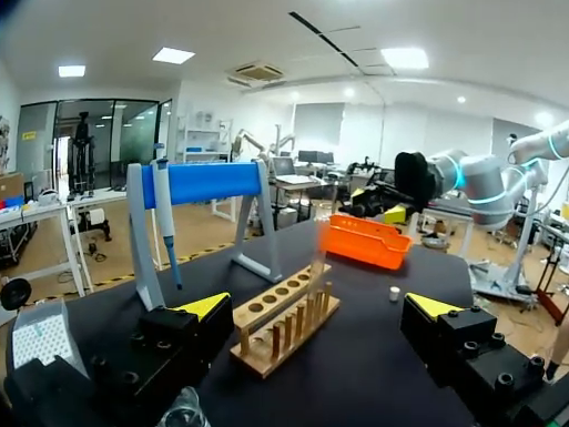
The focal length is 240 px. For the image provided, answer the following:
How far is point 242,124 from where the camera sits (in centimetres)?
539.3

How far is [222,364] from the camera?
0.292 metres

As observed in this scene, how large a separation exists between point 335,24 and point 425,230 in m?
3.281

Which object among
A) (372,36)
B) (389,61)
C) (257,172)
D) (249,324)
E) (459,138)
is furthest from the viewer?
(459,138)

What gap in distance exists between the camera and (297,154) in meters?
6.354

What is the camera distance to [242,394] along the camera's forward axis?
0.243m

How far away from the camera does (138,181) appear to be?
313 mm

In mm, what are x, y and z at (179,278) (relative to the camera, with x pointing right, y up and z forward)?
(-174, -105, 347)

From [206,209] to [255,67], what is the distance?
266.5cm

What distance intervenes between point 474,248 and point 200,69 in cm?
560.2

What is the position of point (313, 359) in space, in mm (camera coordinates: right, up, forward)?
(37, -227, 313)

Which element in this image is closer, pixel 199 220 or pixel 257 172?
pixel 257 172

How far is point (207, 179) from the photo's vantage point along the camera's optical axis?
41.8cm

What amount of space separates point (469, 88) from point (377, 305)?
3.939 m

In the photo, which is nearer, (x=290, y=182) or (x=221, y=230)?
(x=290, y=182)

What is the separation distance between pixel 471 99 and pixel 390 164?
243.3 centimetres

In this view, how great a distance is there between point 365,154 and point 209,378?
5675mm

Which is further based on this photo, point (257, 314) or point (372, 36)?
point (372, 36)

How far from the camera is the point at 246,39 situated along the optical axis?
8.276 ft

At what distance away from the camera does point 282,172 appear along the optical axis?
2.615 metres

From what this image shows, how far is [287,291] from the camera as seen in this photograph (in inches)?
14.36

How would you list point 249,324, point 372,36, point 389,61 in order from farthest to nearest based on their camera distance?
point 389,61 > point 372,36 > point 249,324

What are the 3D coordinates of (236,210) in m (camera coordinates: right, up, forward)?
(-0.846, 0.057, 4.120)
